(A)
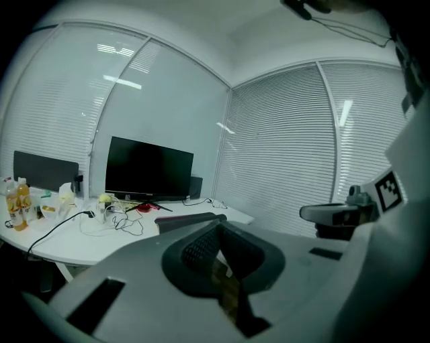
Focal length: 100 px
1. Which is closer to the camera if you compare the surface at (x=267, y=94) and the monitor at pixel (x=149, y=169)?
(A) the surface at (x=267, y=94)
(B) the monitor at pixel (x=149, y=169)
B
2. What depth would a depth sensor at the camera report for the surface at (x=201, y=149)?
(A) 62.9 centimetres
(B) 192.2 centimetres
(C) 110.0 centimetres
C
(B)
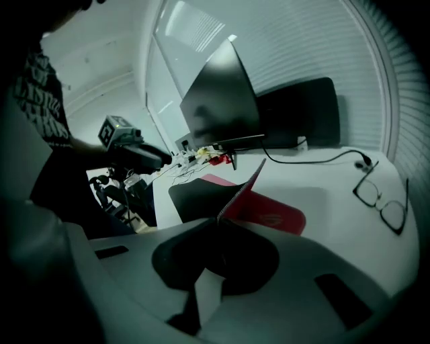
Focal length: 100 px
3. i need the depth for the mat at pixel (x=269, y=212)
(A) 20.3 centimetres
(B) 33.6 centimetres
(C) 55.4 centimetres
A
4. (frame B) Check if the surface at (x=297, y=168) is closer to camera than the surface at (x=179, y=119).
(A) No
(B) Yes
B
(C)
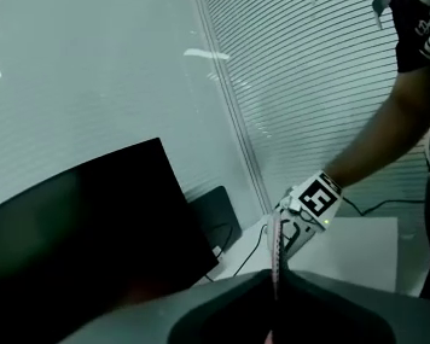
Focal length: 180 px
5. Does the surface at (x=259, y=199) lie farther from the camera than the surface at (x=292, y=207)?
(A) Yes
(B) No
A
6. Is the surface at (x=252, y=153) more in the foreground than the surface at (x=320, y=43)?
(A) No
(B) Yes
A
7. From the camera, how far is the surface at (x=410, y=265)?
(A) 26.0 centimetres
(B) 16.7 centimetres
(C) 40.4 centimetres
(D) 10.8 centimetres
C
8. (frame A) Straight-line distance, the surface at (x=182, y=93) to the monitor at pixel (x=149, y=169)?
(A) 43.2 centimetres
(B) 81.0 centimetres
B
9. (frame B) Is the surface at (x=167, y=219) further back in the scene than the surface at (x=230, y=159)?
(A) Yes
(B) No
B
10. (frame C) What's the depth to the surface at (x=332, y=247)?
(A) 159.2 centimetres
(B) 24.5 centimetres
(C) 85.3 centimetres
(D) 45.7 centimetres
D
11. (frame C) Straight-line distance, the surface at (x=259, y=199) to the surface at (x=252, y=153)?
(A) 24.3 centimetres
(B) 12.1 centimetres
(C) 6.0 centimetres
A
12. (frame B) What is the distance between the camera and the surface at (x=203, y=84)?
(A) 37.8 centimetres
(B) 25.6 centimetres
A
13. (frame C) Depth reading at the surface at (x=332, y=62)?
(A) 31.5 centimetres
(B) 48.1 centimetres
B
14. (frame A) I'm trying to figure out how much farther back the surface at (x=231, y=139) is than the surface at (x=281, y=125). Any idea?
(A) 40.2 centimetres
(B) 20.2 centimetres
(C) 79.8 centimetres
A
